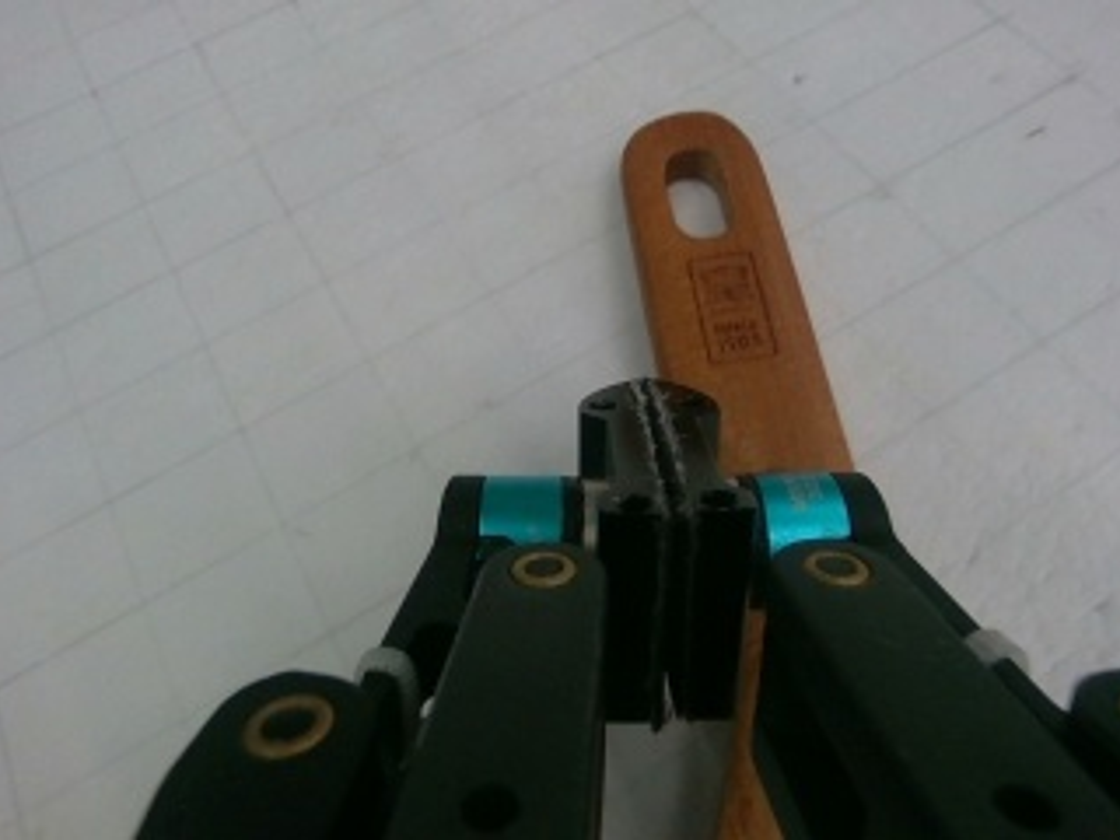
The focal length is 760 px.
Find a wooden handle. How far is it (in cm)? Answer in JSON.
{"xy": [736, 348], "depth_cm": 11.8}
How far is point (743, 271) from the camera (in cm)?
12.4
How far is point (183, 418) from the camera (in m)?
0.130
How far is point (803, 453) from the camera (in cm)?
10.3
